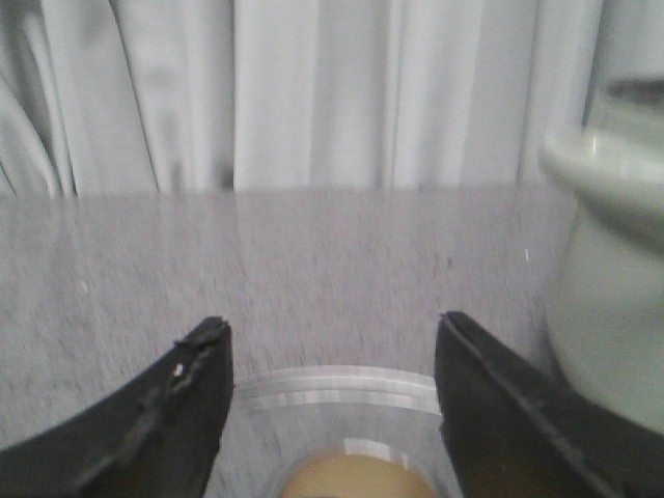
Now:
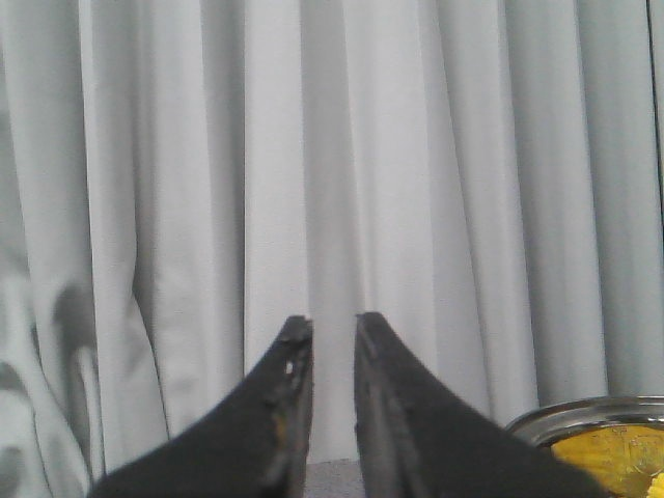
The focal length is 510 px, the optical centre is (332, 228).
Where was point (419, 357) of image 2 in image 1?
[450, 78]
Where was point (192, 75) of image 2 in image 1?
out of view
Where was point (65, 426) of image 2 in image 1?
[17, 108]
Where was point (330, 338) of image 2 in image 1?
[343, 41]
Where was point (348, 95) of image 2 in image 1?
out of view
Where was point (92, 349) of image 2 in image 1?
[40, 14]
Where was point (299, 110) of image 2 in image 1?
out of view
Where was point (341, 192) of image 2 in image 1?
out of view
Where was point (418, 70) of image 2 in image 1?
out of view
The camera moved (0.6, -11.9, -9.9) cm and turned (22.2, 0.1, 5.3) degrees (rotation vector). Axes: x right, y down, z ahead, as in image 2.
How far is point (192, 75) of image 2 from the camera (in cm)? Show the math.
Same point in image 1: out of view, so can't triangulate
Estimated depth ≈ 61.3 cm
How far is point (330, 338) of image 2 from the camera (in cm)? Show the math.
Same point in image 1: (343, 41)
Lens distortion: small
Without the rotation = (343, 41) rotated by (-22.2, -0.1, -5.3) degrees = (334, 246)
Parallax in y = 246 - 338 = -92 px
Pixels from centre = 246 - 228 = 18 px
Depth = (focal length × move down - pixels from centre × move ahead) / parallax = (510 × (-11.9) - 18 × (-9.9)) / (-92) = (-6069 - (-178.2)) / (-92) = -5890.8 / (-92) = 64.0 cm
